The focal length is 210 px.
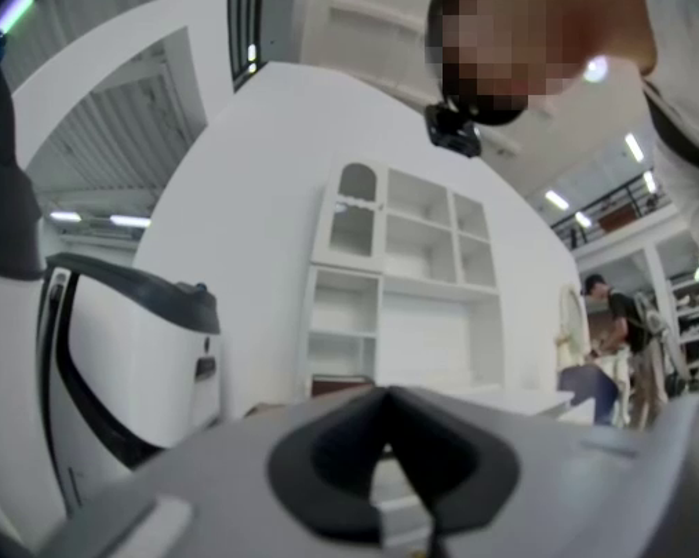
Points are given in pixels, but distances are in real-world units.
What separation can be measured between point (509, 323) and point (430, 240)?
843 mm

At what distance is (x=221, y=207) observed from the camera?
3.414ft

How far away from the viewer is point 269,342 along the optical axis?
2.952 ft

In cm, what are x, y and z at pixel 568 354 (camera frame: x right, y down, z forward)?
(183.4, 65.7, 111.5)

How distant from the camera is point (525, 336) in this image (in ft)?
3.838

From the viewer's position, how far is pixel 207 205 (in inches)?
40.59

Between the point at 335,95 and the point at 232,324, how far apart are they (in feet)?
6.551

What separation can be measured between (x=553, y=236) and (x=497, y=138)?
428.7 centimetres

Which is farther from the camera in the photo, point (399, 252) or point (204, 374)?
point (399, 252)

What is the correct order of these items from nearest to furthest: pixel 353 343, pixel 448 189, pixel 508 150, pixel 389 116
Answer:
pixel 353 343 < pixel 448 189 < pixel 389 116 < pixel 508 150

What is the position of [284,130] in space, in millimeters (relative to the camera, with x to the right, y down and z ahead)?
(-485, -1039, 1284)

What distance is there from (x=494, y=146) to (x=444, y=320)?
6.072 m

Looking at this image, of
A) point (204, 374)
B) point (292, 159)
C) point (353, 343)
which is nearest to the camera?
point (204, 374)

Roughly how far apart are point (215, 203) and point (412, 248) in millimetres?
1155

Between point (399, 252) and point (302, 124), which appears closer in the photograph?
point (399, 252)

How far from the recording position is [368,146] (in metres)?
1.373

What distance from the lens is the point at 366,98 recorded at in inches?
63.75

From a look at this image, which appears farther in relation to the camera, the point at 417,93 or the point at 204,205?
the point at 417,93

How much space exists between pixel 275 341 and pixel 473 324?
3.596 ft

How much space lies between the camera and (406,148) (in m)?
1.466

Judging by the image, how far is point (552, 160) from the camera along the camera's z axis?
3.456 m

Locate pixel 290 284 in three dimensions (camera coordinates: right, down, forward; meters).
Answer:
(-0.283, 0.026, 0.990)

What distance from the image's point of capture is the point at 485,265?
3.424 feet
